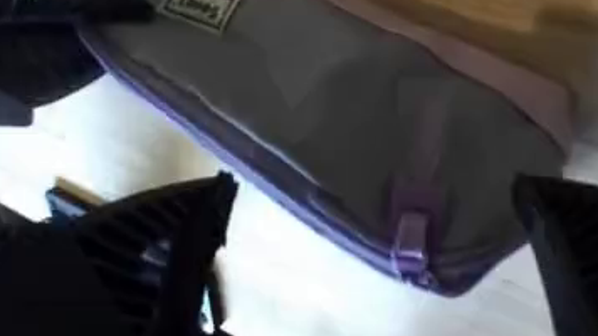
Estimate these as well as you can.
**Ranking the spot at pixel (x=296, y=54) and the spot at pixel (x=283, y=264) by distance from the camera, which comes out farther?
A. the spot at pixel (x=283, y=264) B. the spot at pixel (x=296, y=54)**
A.

